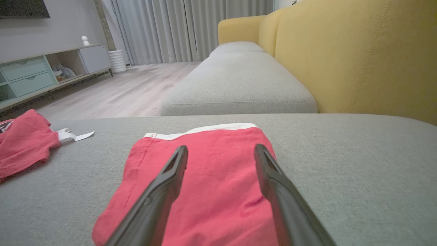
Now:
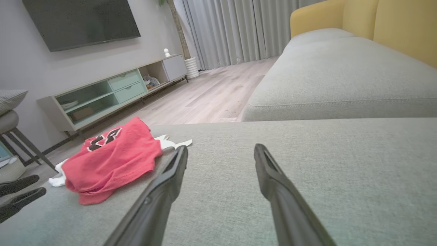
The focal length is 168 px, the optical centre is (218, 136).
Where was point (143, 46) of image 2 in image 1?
[54, 29]
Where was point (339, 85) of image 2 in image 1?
[233, 89]
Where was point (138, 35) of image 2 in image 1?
[47, 16]
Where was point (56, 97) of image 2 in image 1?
out of view
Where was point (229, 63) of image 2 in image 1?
[161, 61]
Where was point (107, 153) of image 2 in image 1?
out of view
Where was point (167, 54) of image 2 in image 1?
[86, 43]
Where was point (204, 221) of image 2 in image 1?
[89, 190]
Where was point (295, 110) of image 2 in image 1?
[201, 108]
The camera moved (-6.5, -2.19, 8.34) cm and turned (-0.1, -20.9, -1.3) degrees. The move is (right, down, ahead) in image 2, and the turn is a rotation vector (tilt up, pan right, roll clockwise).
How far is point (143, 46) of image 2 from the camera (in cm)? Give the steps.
In image 1: (54, 29)
Lens distortion: too large to triangulate
Estimated depth ≈ 258.9 cm
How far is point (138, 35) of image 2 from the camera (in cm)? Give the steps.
In image 1: (47, 16)
Lens distortion: too large to triangulate
Estimated depth ≈ 242.5 cm
